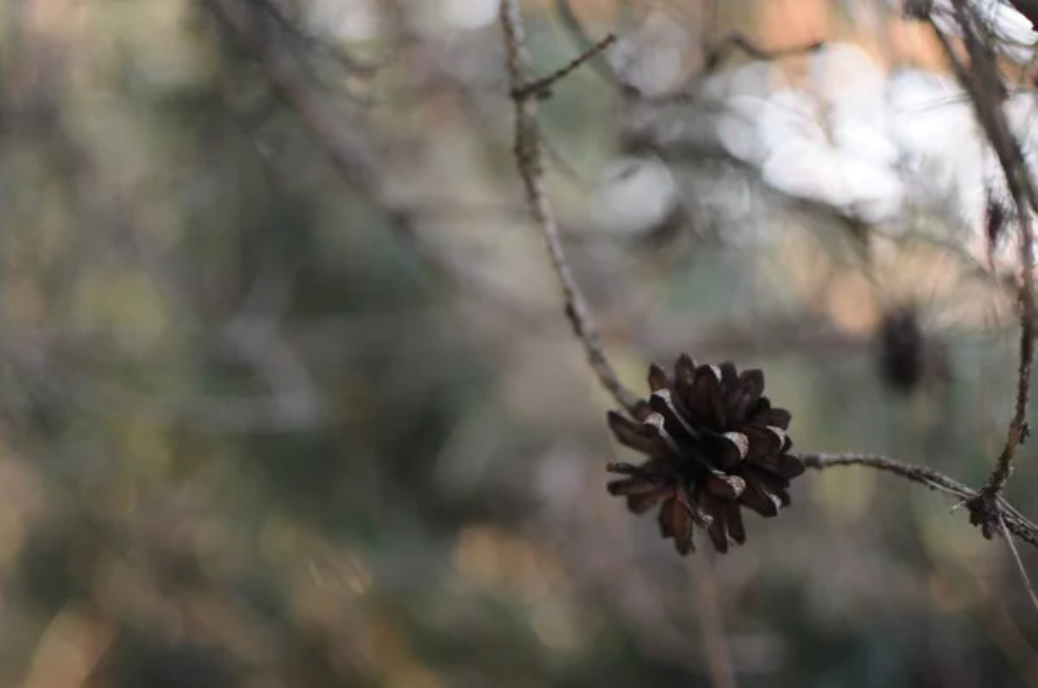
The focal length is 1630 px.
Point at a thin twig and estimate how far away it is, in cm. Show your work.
Location: (561, 73)
Edge pixels: (514, 99), (615, 38)
Size in the image = √((615 - 514)² + (99 - 38)²) = 118 px
True size ≈ 2.7 cm
Depth = focal length · true size / size in the image = 1630 · 2.7 / 118 = 37.3 cm
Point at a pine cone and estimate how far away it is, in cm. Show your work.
Location: (706, 452)
Edge pixels: (704, 365), (718, 550)
Size in the image = √((718 - 704)² + (550 - 365)²) = 186 px
True size ≈ 4.0 cm
Depth = focal length · true size / size in the image = 1630 · 4.0 / 186 = 35.1 cm
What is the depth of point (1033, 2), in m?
0.306
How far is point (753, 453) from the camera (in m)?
0.343
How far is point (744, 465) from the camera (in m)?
0.345
